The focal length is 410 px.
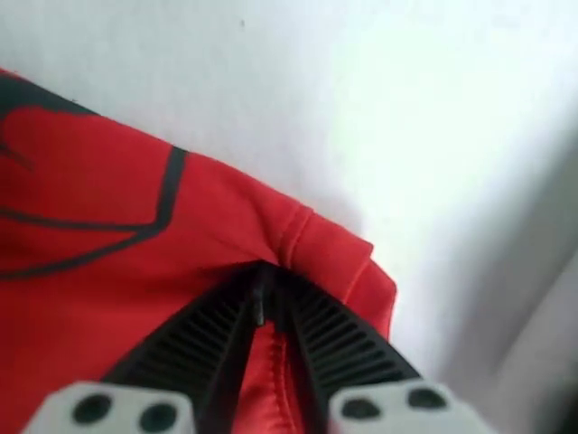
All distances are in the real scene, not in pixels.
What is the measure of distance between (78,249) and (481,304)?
11.9 cm

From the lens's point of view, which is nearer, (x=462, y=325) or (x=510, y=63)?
(x=510, y=63)

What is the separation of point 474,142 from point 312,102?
4.5cm

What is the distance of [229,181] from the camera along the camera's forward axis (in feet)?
0.36

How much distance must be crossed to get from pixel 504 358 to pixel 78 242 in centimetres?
13.1

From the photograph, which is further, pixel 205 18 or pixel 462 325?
pixel 462 325

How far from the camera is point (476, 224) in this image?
0.383 ft

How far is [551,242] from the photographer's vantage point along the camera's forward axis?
11.9cm

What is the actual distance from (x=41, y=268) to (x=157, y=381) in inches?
2.27

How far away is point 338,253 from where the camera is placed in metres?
0.11

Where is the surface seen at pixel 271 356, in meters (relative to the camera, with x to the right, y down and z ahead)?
(-0.008, 0.043, 0.125)

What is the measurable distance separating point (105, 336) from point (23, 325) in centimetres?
2.3

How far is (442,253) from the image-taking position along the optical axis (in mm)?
119

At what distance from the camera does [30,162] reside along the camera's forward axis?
10.7 cm

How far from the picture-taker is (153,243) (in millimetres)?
115

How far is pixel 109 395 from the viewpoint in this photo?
0.239 feet

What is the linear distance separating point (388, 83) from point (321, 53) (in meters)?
0.02

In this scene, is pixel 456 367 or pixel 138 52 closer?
pixel 138 52

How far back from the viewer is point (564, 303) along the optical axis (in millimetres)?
114

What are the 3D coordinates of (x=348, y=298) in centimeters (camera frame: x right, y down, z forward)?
(1.4, 2.4, 11.8)

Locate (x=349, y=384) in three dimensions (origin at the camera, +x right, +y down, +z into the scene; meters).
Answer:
(0.010, 0.034, 0.083)
